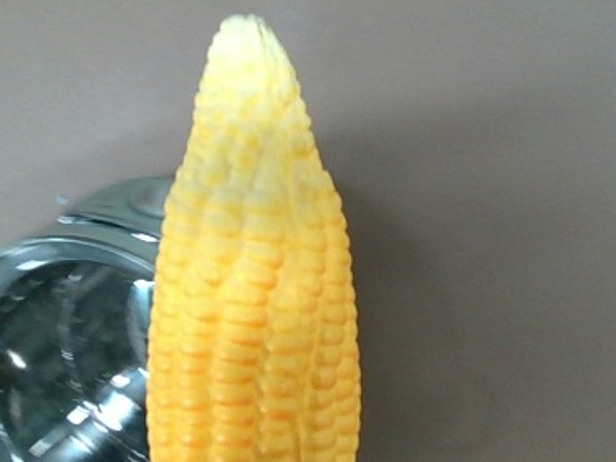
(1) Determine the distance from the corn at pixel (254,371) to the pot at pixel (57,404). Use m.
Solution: 0.349 m
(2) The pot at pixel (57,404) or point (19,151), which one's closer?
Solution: The pot at pixel (57,404)
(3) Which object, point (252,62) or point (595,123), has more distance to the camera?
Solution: Point (595,123)
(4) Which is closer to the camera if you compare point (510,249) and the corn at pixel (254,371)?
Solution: The corn at pixel (254,371)
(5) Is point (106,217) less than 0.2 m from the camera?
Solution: No
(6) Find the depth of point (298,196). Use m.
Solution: 0.115 m
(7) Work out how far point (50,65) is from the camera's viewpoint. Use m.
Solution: 0.452 m
